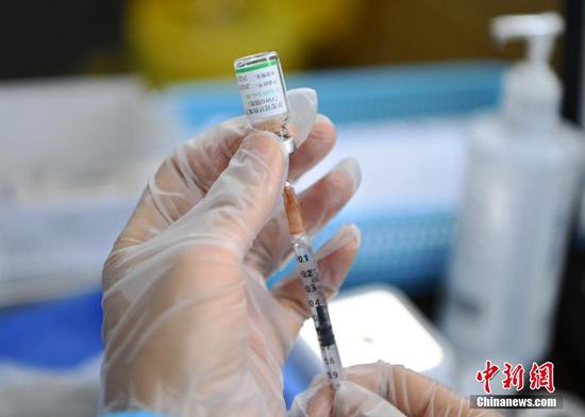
distance from camera to the pump dispenser nozzle at 531,72 (inches): 20.9
the vaccine vial at 264,94 width estimate (inches): 0.7
the vaccine vial at 264,94 overall length (inches): 1.5
measured depth of the vaccine vial at 264,94 (inches): 14.7
